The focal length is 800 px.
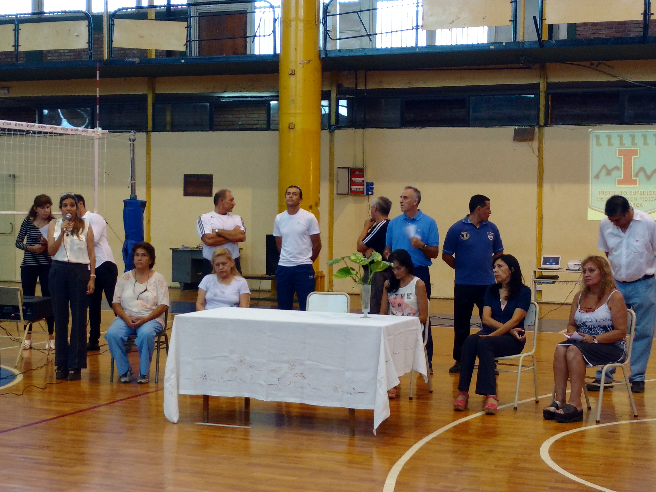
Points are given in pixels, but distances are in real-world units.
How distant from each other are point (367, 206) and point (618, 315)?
7615 mm

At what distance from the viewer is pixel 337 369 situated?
475 centimetres

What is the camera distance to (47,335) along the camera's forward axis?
7968 mm

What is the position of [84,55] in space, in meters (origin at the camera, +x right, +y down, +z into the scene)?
(-4.29, -3.37, 13.91)

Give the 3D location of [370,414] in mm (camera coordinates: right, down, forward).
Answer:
(289, 1141, 5400)

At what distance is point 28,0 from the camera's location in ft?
46.4

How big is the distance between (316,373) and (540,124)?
840cm

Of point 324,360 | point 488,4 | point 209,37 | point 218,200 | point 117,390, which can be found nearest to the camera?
point 324,360

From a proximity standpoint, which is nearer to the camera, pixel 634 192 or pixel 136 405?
pixel 136 405

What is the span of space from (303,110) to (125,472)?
27.3 feet

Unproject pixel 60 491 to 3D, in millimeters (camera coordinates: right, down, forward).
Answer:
(-1247, 1147, 3681)

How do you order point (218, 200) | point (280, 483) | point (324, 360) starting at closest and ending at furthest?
1. point (280, 483)
2. point (324, 360)
3. point (218, 200)

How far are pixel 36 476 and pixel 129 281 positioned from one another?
8.90ft

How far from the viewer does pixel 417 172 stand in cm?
1257

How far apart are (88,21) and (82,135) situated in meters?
2.70

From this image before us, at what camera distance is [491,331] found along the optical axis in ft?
18.9

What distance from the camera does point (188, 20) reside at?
42.1 feet

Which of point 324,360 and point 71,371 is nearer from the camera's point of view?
point 324,360

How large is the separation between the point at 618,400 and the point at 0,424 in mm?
4362

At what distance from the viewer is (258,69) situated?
12766mm

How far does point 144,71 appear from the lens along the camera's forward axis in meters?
13.0

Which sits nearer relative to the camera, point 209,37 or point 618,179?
point 618,179

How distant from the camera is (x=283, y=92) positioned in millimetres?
11742
